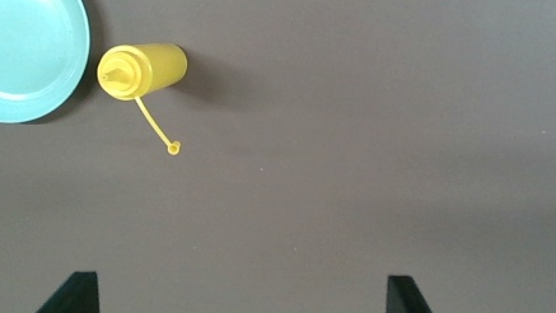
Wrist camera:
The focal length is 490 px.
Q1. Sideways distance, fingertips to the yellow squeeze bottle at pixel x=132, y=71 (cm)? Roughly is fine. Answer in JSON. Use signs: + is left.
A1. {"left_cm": 11}

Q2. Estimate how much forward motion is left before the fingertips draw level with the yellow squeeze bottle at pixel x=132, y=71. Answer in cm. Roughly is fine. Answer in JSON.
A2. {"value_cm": 26}

